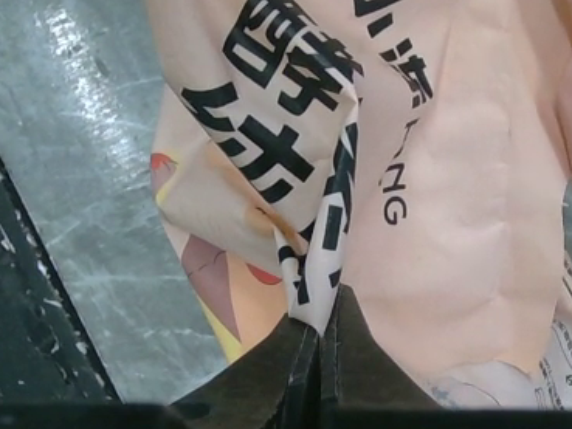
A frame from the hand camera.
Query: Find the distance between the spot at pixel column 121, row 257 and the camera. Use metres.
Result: From the viewpoint of this photo, the spot at pixel column 121, row 257 is 0.274 m away.
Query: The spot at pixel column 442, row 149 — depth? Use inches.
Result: In this image, the depth of the spot at pixel column 442, row 149 is roughly 5.8 in.
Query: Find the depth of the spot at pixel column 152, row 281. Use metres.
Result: The camera sees the spot at pixel column 152, row 281 at a depth of 0.274 m.
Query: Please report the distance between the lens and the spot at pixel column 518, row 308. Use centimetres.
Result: The spot at pixel column 518, row 308 lies at roughly 16.2 cm from the camera.
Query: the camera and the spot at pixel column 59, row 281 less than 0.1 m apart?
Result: Nope.
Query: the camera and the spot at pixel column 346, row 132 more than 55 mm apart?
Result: Yep.
